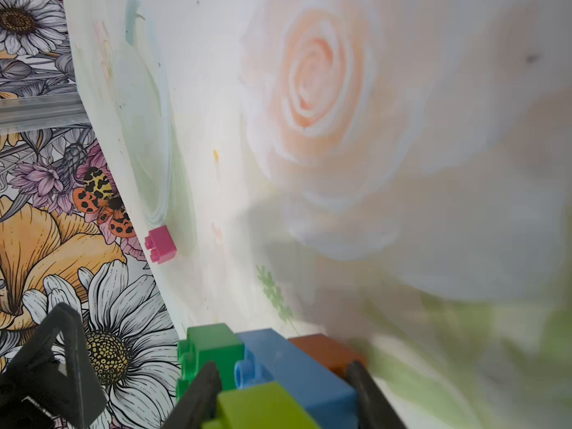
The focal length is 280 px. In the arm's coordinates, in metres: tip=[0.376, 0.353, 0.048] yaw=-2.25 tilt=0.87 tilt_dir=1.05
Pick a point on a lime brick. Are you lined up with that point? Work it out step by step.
Lime brick: at (261, 417)
Spot straight below the gripper: (286, 368)
Gap right in the image ≈ 0.014 m (measured parallel to the ground, though from here the point appears left of the landing spot)
Gap up in the image ≈ 0.023 m (measured parallel to the ground, though from here the point appears below the landing spot)
Image right, in the arm's axes = (cos(yaw), sin(yaw)) = (cos(-2.25), sin(-2.25)) = (-0.628, -0.778)
Image up, in the arm's axes = (-sin(yaw), cos(yaw)) = (0.778, -0.628)
Move = gap right × image right + gap up × image up = 0.014 × (-0.628, -0.778) + 0.023 × (0.778, -0.628) = (0.009, -0.025) m
New position = tip + move = (0.376, 0.353) + (0.009, -0.025) = (0.385, 0.328) m
Length of the move = √(0.009² + (-0.025)²) = 0.027 m
Lined up (within 0.02 m)? 0.027 ≥ 0.02, so no
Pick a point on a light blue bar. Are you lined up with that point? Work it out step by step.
Light blue bar: at (300, 370)
Spot straight below the gripper: (286, 368)
Gap right in the image ≈ 0.007 m
Gap up in the image ≈ 0.007 m
Image right, in the arm's axes = (cos(yaw), sin(yaw)) = (cos(-2.25), sin(-2.25)) = (-0.628, -0.778)
Image up, in the arm's axes = (-sin(yaw), cos(yaw)) = (0.778, -0.628)
Move = gap right × image right + gap up × image up = 0.007 × (-0.628, -0.778) + 0.007 × (0.778, -0.628) = (0.001, -0.010) m
New position = tip + move = (0.376, 0.353) + (0.001, -0.010) = (0.377, 0.343) m
Length of the move = √(0.001² + (-0.010)²) = 0.010 m
Lined up (within 0.02 m)? 0.010 < 0.02, so yes
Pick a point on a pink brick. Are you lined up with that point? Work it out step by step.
Pink brick: at (159, 244)
Spot straight below the gripper: (286, 368)
Gap right in the image ≈ -0.233 m
Gap up in the image ≈ -0.103 m (measured parallel to the ground, though from here the point appears above the landing spot)
Image right, in the arm's axes = (cos(yaw), sin(yaw)) = (cos(-2.25), sin(-2.25)) = (-0.628, -0.778)
Image up, in the arm's axes = (-sin(yaw), cos(yaw)) = (0.778, -0.628)
Move = gap right × image right + gap up × image up = -0.233 × (-0.628, -0.778) + (-0.103) × (0.778, -0.628) = (0.066, 0.246) m
New position = tip + move = (0.376, 0.353) + (0.066, 0.246) = (0.442, 0.599) m
Length of the move = √(0.066² + 0.246²) = 0.255 m
Lined up (within 0.02 m)? 0.255 ≥ 0.02, so no
